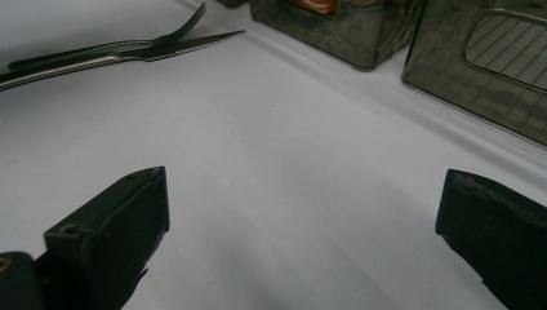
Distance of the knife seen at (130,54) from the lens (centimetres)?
The camera is 25.4 cm from the knife seen at (130,54).

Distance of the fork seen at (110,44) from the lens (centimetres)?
The camera is 26.9 cm from the fork seen at (110,44).

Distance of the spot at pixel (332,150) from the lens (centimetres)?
The camera is 17.0 cm from the spot at pixel (332,150).

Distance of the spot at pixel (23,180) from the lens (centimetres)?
The camera is 17.4 cm from the spot at pixel (23,180).

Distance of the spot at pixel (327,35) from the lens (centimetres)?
The camera is 22.4 cm from the spot at pixel (327,35).

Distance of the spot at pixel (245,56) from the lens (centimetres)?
The camera is 24.6 cm from the spot at pixel (245,56).

